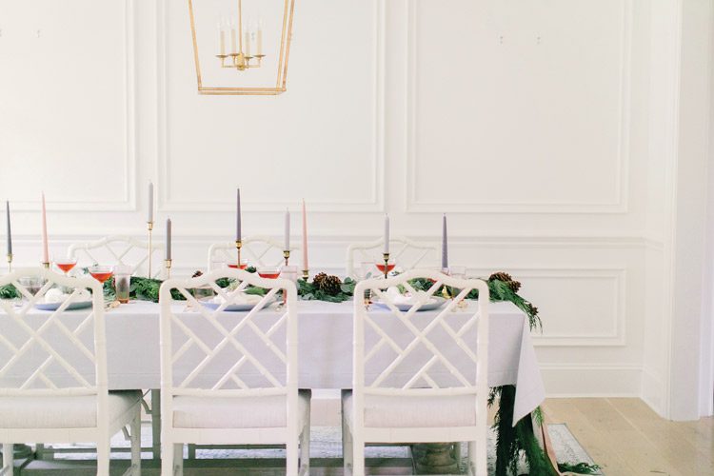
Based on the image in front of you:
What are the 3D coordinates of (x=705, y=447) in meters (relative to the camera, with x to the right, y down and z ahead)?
(1.58, 0.95, 4.01)

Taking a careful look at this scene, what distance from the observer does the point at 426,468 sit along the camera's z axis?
342 centimetres

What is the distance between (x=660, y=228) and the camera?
464 cm

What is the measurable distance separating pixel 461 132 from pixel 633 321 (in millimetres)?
1416

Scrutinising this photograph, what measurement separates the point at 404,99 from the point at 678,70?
1405 mm

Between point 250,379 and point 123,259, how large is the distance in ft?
6.46

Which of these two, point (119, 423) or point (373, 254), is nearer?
point (119, 423)

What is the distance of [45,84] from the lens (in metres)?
4.80

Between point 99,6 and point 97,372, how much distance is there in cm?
264

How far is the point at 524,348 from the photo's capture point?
3.09m

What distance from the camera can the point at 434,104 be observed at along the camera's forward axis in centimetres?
484

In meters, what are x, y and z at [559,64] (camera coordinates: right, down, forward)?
(1.11, -0.95, 4.85)

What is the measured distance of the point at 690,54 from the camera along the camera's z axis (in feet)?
14.4

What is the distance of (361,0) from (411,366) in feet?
7.90

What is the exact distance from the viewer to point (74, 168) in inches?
190

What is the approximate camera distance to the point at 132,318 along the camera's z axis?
3080mm

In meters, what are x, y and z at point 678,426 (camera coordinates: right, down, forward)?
(1.58, 0.92, 4.35)

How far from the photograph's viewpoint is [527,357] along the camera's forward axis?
3072 millimetres

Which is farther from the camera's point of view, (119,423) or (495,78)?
(495,78)

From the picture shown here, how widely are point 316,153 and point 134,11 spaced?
4.04 feet
